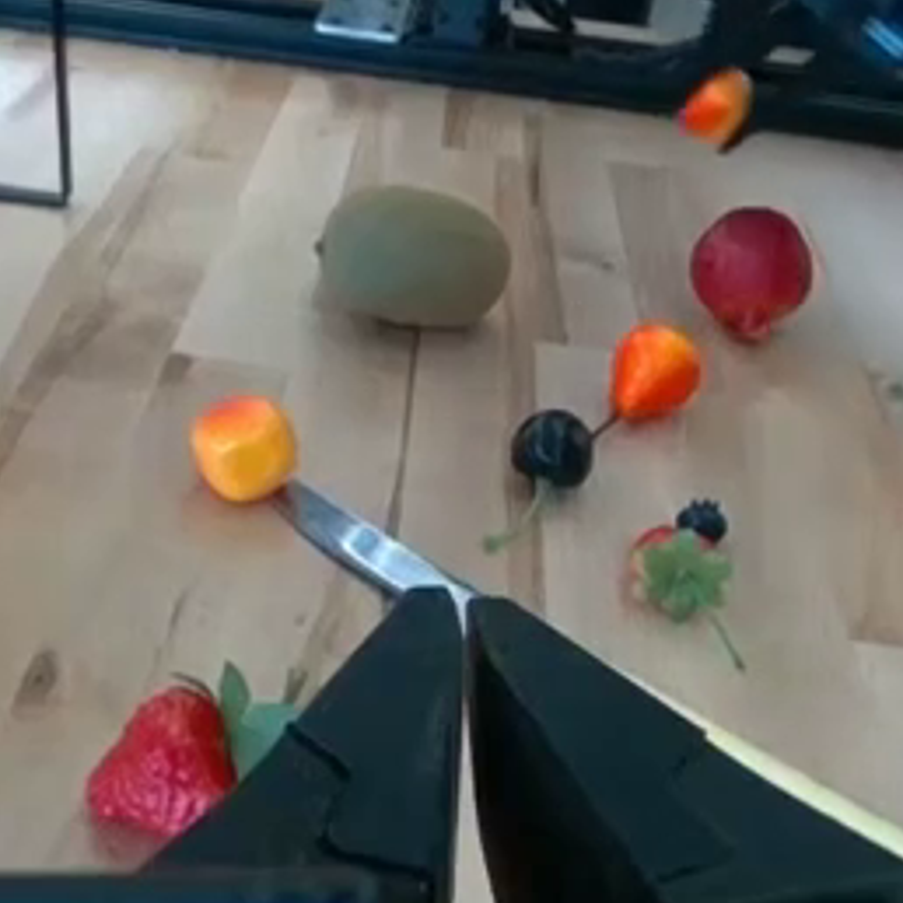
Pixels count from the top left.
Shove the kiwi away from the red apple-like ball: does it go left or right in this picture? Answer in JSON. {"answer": "left"}
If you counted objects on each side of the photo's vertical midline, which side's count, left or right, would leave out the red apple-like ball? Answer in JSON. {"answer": "left"}
